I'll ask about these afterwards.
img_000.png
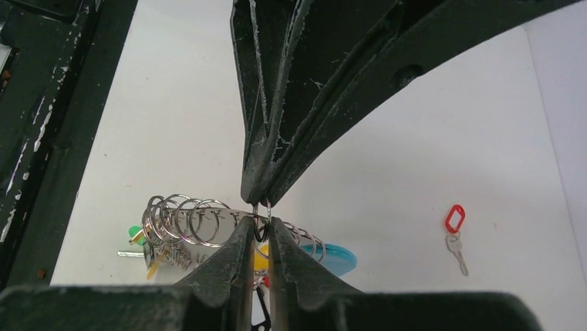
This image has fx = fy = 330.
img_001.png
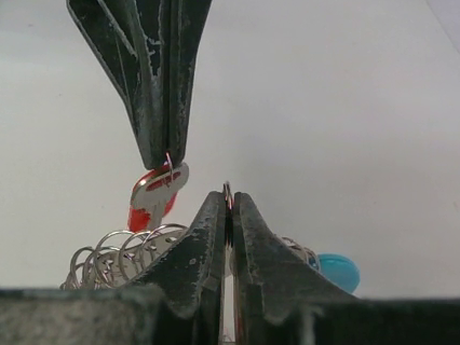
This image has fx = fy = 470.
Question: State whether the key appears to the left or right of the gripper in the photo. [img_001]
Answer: left

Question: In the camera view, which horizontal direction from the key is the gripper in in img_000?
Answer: left

